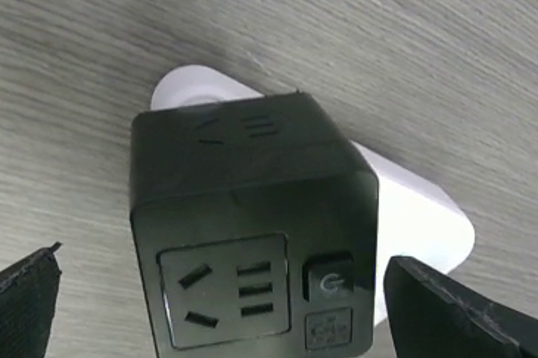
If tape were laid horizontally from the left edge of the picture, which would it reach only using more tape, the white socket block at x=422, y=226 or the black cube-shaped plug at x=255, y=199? the white socket block
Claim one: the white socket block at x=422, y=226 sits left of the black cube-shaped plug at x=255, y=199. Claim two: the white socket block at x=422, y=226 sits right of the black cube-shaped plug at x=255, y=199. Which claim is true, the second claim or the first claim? the second claim
